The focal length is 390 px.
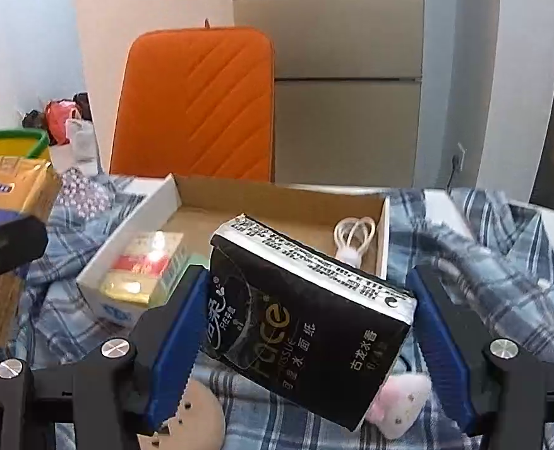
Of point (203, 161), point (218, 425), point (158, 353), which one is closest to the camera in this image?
point (158, 353)

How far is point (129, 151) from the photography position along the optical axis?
76.2cm

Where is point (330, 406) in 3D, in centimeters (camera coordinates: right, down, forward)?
(1.5, 5.7, 11.0)

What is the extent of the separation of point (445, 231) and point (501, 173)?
3.197ft

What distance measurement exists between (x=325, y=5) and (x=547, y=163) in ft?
4.30

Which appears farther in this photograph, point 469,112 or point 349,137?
point 469,112

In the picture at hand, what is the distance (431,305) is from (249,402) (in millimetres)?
194

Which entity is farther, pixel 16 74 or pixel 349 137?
pixel 16 74

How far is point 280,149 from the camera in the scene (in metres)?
1.14

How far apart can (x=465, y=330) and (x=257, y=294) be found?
0.06 metres

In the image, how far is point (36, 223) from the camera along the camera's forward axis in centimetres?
13.9

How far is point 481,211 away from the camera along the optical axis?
394 mm

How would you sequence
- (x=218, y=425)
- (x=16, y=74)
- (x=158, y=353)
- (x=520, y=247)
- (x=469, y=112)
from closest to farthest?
(x=158, y=353)
(x=218, y=425)
(x=520, y=247)
(x=469, y=112)
(x=16, y=74)

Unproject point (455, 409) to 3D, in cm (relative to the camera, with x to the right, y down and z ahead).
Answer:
(3.5, 3.9, 6.7)

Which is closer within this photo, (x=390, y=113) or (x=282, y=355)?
(x=282, y=355)

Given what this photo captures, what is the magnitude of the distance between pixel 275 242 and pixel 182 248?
0.26 metres

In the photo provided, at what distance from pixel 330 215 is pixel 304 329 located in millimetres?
294

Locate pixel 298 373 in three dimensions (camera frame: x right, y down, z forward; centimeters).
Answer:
(0.6, 4.5, 11.1)

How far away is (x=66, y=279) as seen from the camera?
1.142 feet

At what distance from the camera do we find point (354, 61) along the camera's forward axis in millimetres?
956

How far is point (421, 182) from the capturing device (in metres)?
1.71

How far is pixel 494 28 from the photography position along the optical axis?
0.92m

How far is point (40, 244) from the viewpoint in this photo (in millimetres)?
141
